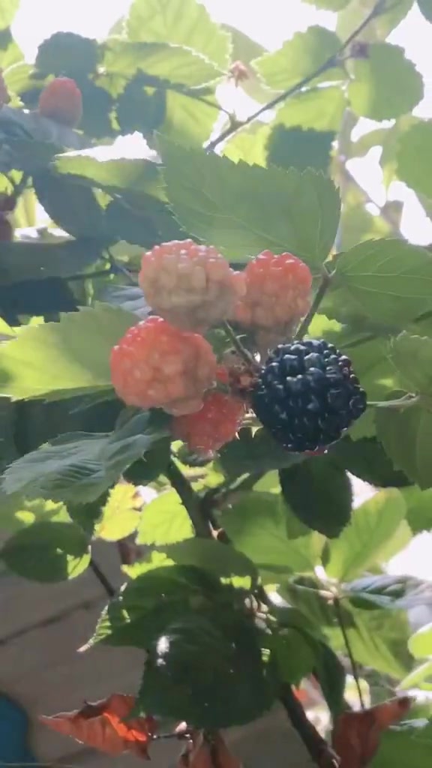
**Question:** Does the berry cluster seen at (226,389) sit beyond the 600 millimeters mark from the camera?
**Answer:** No

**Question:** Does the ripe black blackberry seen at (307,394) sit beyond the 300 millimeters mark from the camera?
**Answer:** No

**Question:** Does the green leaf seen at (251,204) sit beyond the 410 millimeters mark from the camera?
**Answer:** No

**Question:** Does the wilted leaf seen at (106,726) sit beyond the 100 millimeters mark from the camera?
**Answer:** Yes

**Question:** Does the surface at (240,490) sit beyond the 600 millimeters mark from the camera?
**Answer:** No

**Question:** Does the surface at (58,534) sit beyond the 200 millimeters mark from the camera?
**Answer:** Yes

